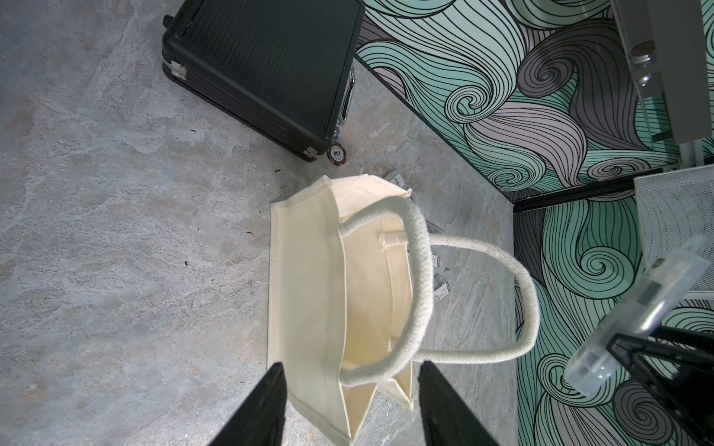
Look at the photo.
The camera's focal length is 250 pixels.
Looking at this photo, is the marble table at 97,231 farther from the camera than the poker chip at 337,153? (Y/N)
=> N
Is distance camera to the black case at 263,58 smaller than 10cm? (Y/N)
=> N
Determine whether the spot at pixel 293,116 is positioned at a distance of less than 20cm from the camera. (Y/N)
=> N
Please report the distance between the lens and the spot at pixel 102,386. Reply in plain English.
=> Around 23.0cm.
